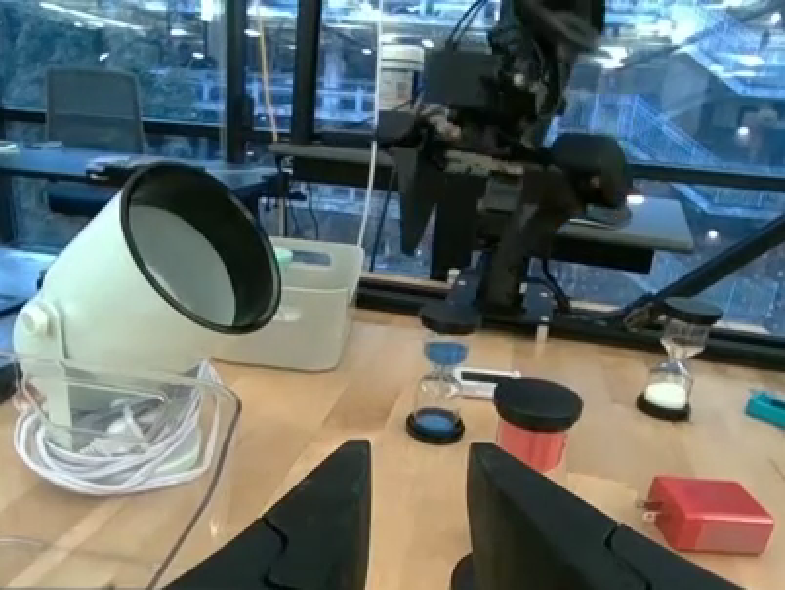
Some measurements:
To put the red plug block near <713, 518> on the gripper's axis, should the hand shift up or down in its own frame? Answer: Move the gripper down.
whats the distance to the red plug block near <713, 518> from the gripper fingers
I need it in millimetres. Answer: Distance is 340mm.
